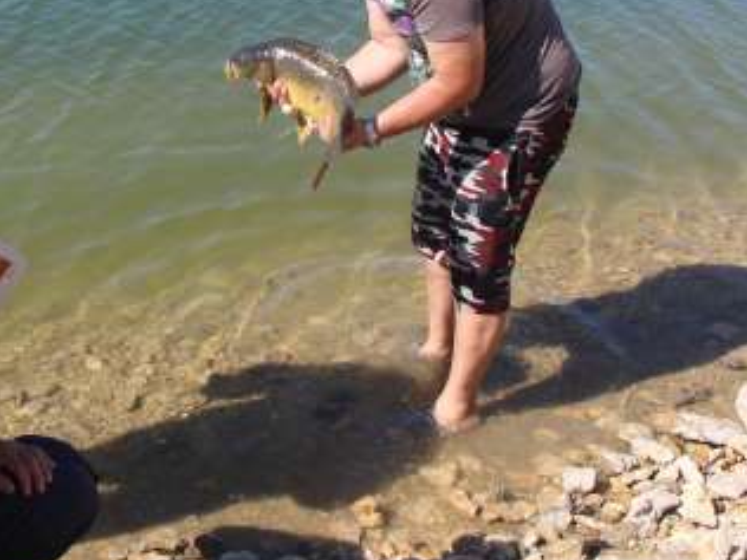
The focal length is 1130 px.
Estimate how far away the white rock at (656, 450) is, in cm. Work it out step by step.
Opposite edges: (629, 446), (678, 455)
Physical size ≈ 24.6 cm
Size in pixels = √((678 − 629)² + (455 − 446)²) = 50 px
Distance from the camera = focal length × physical size / size in pixels = 1130 × 24.6 / 50 = 556.0 cm
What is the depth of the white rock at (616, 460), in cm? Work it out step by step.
Opposite edges: (598, 456), (638, 463)
Physical size ≈ 20.3 cm
Size in pixels = √((638 − 598)² + (463 − 456)²) = 41 px
Distance from the camera = focal length × physical size / size in pixels = 1130 × 20.3 / 41 = 559.5 cm
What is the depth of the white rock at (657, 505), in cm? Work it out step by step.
Opposite edges: (628, 505), (680, 503)
Physical size ≈ 23.6 cm
Size in pixels = √((680 − 628)² + (505 − 503)²) = 52 px
Distance from the camera = focal length × physical size / size in pixels = 1130 × 23.6 / 52 = 512.8 cm
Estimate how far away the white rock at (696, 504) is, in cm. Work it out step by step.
Opposite edges: (700, 488), (700, 526)
Physical size ≈ 16.9 cm
Size in pixels = 526 − 488 = 38 px
Distance from the camera = focal length × physical size / size in pixels = 1130 × 16.9 / 38 = 502.6 cm
